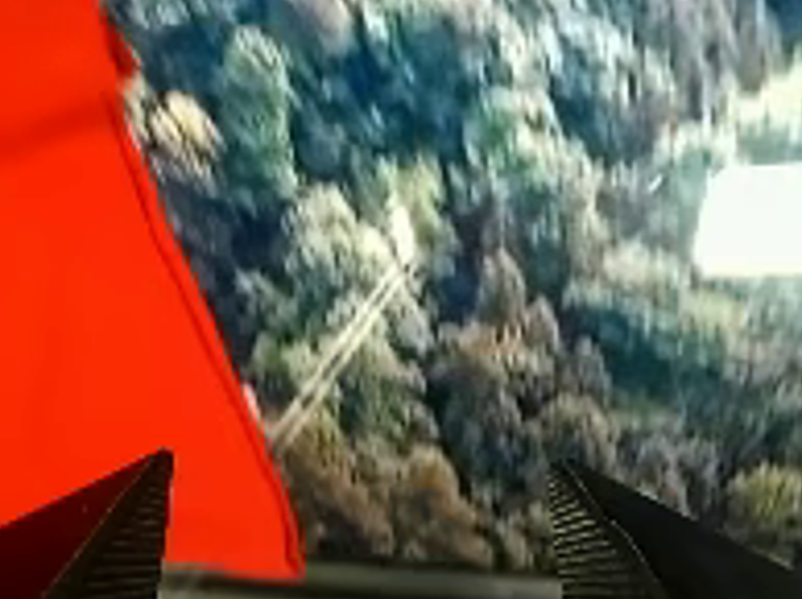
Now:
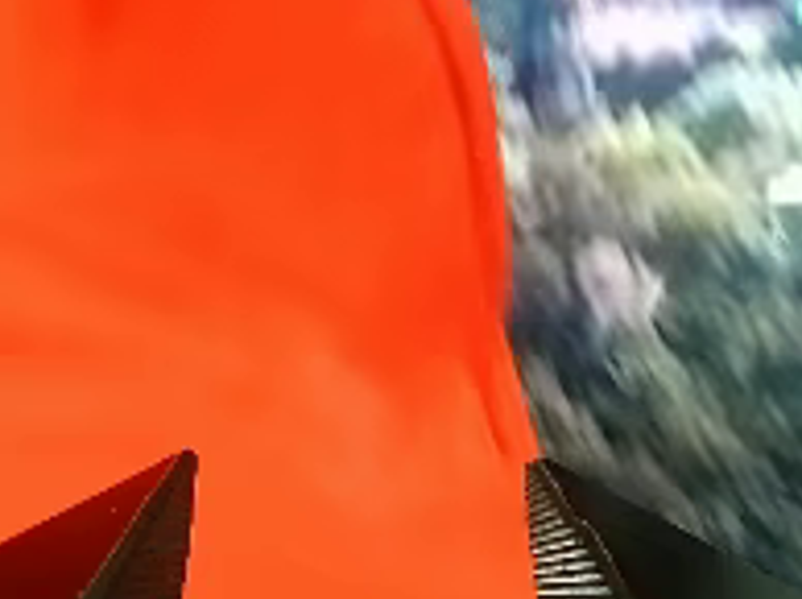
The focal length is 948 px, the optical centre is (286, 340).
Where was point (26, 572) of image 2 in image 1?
on the gripper
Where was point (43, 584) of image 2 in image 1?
on the gripper
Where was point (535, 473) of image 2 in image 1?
on the gripper
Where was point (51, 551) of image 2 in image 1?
on the gripper
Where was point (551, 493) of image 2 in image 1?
on the gripper
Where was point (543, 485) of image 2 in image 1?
on the gripper
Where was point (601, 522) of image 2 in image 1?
on the gripper
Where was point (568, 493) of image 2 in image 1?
on the gripper
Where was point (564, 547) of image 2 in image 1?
on the gripper
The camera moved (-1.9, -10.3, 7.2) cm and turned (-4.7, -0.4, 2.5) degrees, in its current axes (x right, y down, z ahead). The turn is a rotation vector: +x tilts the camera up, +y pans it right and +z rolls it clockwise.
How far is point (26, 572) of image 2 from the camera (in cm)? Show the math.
Same point in image 1: it moves with the camera, so can't triangulate
Estimated depth: about 11.3 cm
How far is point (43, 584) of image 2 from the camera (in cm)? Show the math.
Same point in image 1: it moves with the camera, so can't triangulate
Estimated depth: about 11.0 cm
